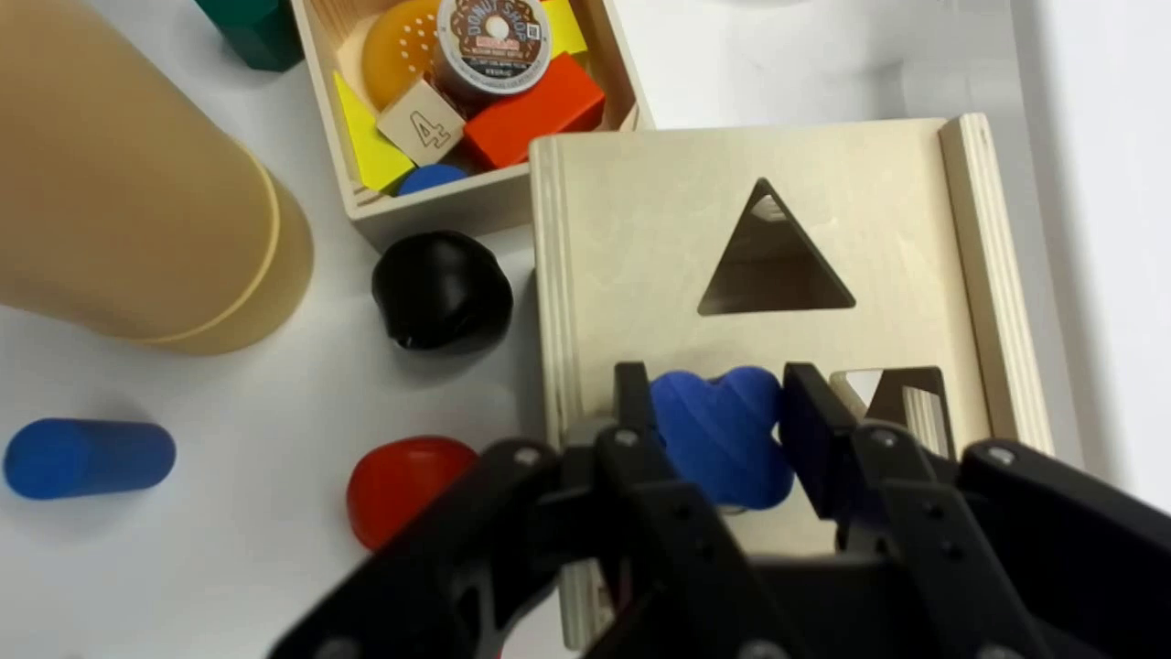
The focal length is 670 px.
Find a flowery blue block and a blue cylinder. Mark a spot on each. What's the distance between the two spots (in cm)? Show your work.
Flowery blue block: at (724, 443), depth ≈ 16.2 cm
Blue cylinder: at (90, 459), depth ≈ 24.8 cm
Difference across the image ≈ 21.8 cm
Depth difference = 24.8 - 16.2 = 8.6 cm
Total distance = sqrt(difference across the image^2 + depth difference^2) = sqrt(21.8^2 + 8.6^2) = 23.4 cm
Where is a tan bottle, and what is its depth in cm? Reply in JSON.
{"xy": [137, 201], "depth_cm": 19.4}
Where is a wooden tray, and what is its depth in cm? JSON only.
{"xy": [475, 206], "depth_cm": 29.6}
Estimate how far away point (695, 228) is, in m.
0.195
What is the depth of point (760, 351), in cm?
18.9
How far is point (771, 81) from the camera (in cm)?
36.3
